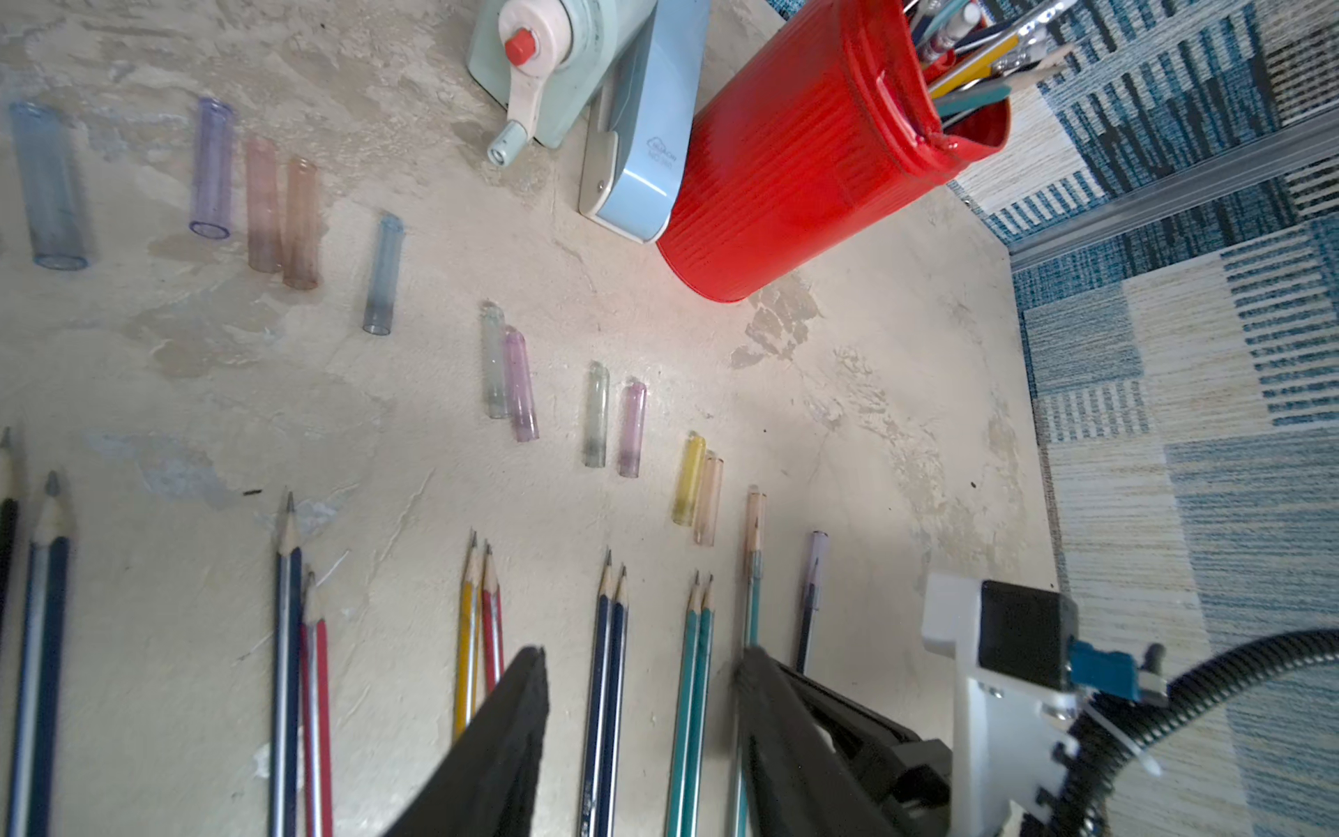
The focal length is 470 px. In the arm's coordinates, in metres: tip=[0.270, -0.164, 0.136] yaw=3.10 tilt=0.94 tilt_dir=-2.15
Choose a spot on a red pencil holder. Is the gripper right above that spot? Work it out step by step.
Red pencil holder: pixel (811, 167)
Going straight down, the gripper lands at: (474, 615)
Error right in the picture ≈ 0.099 m
Error up in the picture ≈ 0.178 m
Picture right, in the arm's axes = (cos(yaw), sin(yaw)) = (cos(3.10), sin(3.10)) = (-0.999, 0.042)
Picture up, in the arm's axes = (-sin(yaw), cos(yaw)) = (-0.042, -0.999)
Move = error right · picture right + error up · picture up = 0.099 · (-0.999, 0.042) + 0.178 · (-0.042, -0.999) = (-0.106, -0.174) m
New position = tip + move = (0.270, -0.164) + (-0.106, -0.174) = (0.164, -0.338) m
Distance to move = √((-0.106)² + (-0.174)²) = 0.204 m
Lined up (within 0.02 m)? 0.204 ≥ 0.02, so no
